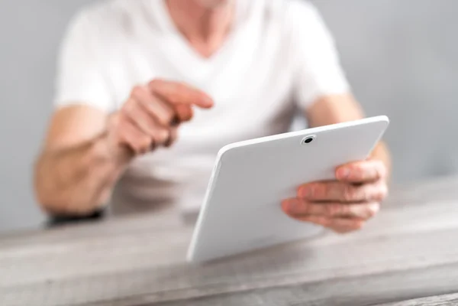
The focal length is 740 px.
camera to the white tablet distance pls Approx. 0.85 m
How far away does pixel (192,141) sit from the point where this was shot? Approx. 1.21 m
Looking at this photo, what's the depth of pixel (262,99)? Approx. 1.24 m
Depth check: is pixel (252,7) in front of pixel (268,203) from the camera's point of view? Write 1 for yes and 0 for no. 0
